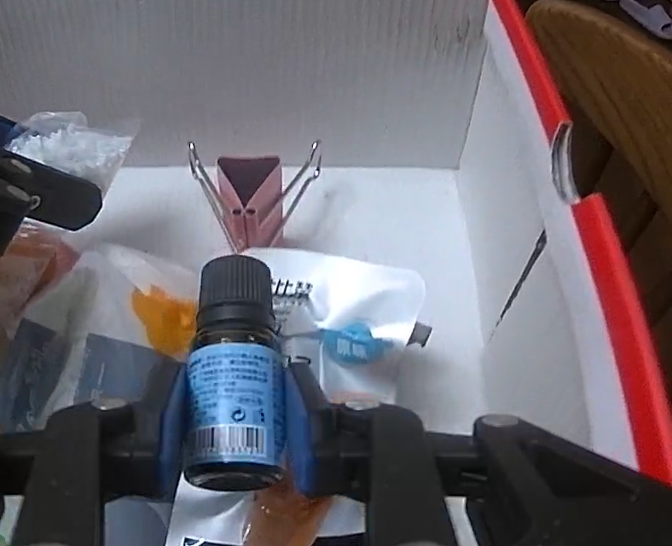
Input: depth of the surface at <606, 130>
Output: 15.3 inches
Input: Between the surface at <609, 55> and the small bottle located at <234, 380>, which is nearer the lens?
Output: The small bottle located at <234, 380>
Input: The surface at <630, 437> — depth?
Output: 5.1 inches
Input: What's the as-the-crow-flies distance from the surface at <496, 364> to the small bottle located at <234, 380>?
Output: 5.0 inches
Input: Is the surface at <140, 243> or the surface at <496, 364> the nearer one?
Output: The surface at <496, 364>
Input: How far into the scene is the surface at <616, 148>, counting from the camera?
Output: 15.2 inches
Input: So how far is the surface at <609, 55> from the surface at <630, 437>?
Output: 12.3 inches
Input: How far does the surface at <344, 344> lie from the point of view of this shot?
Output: 7.1 inches
